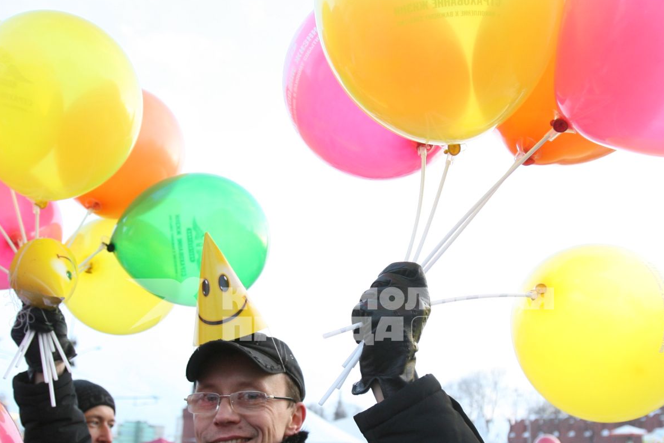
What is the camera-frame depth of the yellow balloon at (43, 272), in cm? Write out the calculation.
Opposite edges: (43, 237), (43, 307)
Physical span parallel to the image plane ~ 23.5 cm
Span in the image = 307 - 237 = 70 px
Focal length ~ 650 px
Distance from the camera = focal length * physical span / span in the image = 650 * 23.5 / 70 = 218.2 cm
